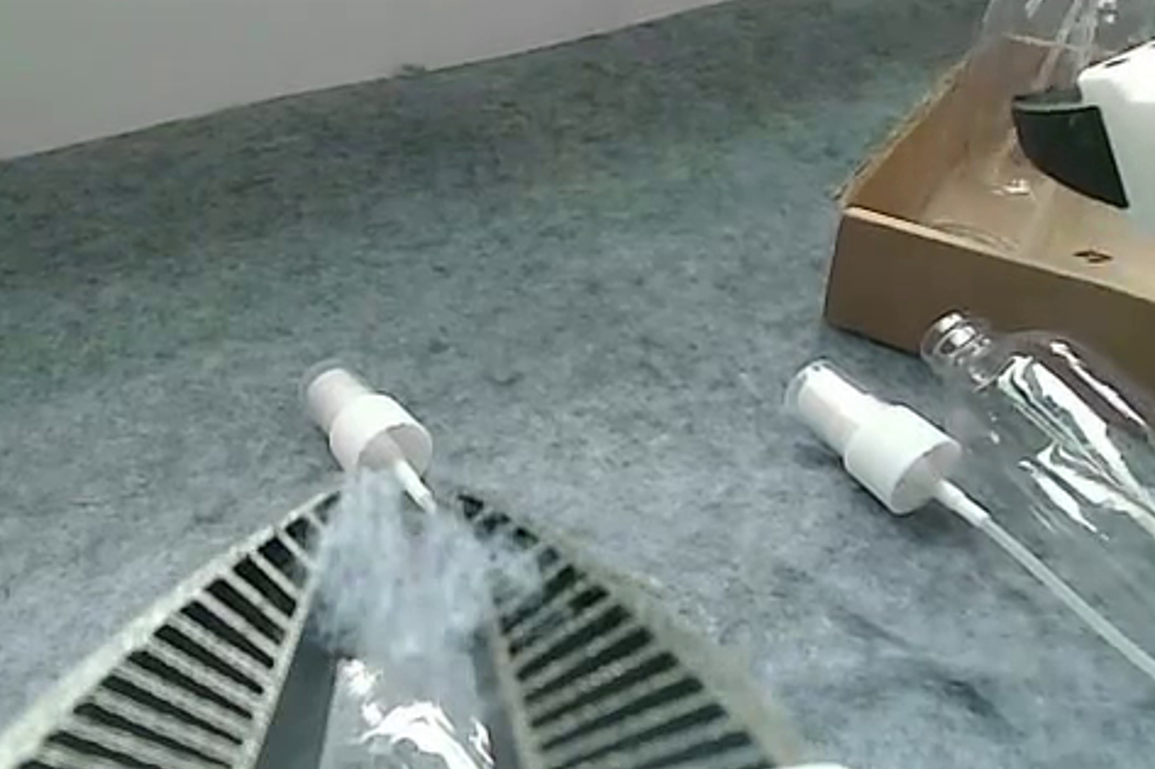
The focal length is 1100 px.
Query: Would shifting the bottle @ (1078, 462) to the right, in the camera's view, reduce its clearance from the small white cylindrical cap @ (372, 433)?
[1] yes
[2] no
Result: 2
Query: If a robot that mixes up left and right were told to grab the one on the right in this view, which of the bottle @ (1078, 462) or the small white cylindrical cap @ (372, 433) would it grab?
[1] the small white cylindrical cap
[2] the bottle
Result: 1
